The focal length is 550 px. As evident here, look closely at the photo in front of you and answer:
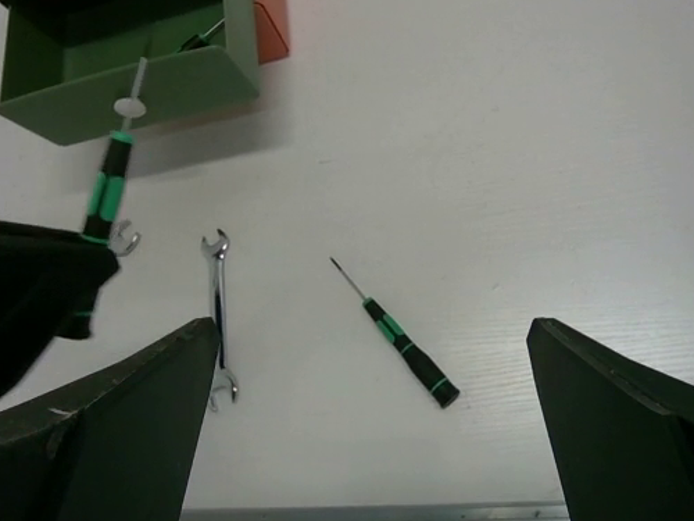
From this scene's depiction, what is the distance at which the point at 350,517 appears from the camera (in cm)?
38.3

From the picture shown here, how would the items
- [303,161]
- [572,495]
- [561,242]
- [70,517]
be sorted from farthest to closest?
1. [303,161]
2. [561,242]
3. [572,495]
4. [70,517]

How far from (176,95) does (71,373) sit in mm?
255

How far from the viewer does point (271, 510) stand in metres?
0.400

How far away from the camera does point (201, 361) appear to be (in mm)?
139

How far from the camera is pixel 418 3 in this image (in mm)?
492

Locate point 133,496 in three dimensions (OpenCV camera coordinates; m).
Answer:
(-0.039, 0.043, 0.102)

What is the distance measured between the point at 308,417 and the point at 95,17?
1.279 ft

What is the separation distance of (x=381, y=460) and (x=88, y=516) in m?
0.324

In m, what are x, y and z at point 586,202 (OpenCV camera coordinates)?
(0.179, -0.044, 0.398)

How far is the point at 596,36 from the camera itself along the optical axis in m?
0.434

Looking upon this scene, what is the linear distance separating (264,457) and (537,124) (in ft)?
1.093

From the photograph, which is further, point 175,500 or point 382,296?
point 382,296

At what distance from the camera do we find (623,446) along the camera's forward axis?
0.092m

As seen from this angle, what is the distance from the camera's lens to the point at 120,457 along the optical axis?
0.097 meters

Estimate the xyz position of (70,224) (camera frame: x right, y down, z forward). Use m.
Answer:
(-0.262, -0.035, 0.528)

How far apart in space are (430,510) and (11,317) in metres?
0.282

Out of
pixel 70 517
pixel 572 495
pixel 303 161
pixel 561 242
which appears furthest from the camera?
pixel 303 161

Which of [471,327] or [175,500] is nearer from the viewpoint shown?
[175,500]

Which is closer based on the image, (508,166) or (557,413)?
(557,413)

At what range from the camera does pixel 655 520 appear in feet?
0.267

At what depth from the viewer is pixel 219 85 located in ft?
1.301
